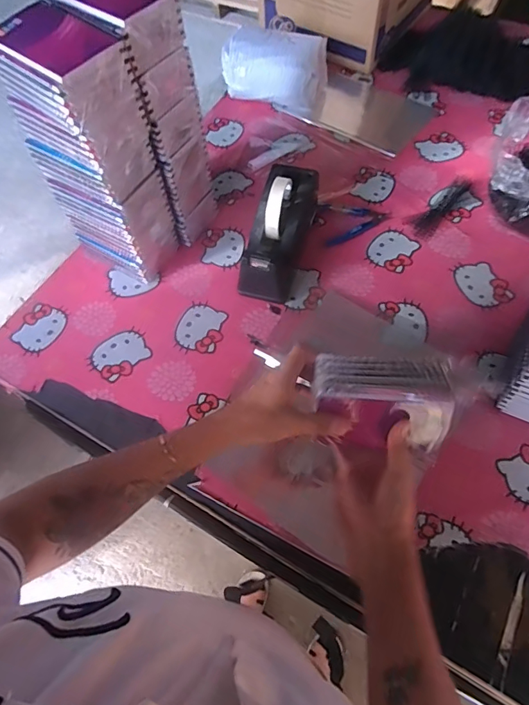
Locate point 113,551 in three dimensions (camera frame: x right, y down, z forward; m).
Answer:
(-0.460, 0.607, 1.382)

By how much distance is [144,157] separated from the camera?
1.929 ft

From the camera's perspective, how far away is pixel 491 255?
2.412 feet

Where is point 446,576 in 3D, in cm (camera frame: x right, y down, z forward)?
(20.9, 25.8, 52.1)

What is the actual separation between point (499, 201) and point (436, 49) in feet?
1.368

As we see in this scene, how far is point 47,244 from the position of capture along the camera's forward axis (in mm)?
2089

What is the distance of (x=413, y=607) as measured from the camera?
412 mm

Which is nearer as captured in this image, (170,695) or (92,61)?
(170,695)

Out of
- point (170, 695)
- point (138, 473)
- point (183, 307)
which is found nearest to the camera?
point (170, 695)

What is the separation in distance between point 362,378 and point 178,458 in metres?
0.199

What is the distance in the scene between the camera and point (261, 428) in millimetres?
457

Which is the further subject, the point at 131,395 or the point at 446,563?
the point at 131,395

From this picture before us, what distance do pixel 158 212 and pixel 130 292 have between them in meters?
0.139

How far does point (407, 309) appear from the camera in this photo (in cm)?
69.0

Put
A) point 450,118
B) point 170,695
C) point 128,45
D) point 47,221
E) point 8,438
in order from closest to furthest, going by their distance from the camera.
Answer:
point 170,695 < point 128,45 < point 450,118 < point 8,438 < point 47,221

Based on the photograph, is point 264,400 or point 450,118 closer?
point 264,400

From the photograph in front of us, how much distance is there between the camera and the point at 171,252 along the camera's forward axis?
0.752 meters

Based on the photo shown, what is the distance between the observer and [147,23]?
49.7 centimetres

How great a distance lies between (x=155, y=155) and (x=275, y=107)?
0.456 m

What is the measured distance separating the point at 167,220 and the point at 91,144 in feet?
0.681

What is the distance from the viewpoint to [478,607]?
0.505 metres

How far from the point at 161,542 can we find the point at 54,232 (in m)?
1.485

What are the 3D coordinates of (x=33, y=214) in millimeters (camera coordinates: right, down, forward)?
(-1077, -644, 2113)
